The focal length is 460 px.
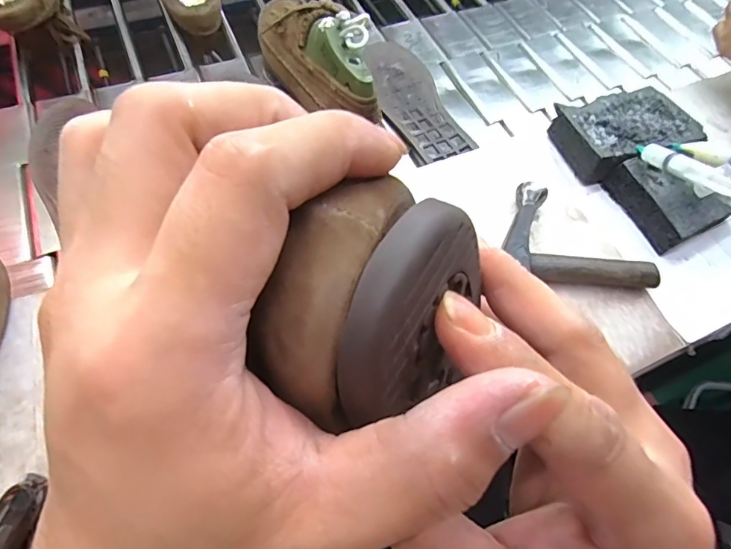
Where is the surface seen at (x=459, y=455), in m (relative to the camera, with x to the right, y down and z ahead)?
(0.018, 0.035, 0.090)

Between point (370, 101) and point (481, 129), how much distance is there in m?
0.16

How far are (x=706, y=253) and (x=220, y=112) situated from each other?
1.569 feet

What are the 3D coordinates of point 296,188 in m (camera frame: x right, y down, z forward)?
(-0.014, -0.017, 0.094)

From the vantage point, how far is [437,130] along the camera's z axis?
1.799 ft

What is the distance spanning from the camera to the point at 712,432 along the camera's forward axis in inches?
25.67

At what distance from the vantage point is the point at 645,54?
0.67m

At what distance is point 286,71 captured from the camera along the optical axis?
54.0 centimetres

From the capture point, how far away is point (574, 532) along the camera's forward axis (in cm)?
13.7

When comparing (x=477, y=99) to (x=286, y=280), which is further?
(x=477, y=99)

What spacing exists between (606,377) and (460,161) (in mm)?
404

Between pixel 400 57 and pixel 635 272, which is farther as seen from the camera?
pixel 400 57

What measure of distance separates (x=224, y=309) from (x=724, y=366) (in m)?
1.46

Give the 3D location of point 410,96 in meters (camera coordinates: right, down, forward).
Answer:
(0.056, -0.222, 0.579)

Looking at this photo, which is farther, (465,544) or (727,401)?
(727,401)

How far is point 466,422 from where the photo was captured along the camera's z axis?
9.1cm

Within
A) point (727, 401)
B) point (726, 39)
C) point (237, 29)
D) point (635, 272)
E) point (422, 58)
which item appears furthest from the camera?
point (727, 401)

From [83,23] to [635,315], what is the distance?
1062 millimetres

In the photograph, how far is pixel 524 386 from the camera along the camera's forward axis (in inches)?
3.57

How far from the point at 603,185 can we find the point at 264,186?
17.48 inches

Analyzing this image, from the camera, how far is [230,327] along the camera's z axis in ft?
0.30

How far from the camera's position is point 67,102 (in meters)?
0.53

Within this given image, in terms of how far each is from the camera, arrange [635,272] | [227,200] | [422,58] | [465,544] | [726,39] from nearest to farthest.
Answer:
[227,200]
[465,544]
[635,272]
[726,39]
[422,58]
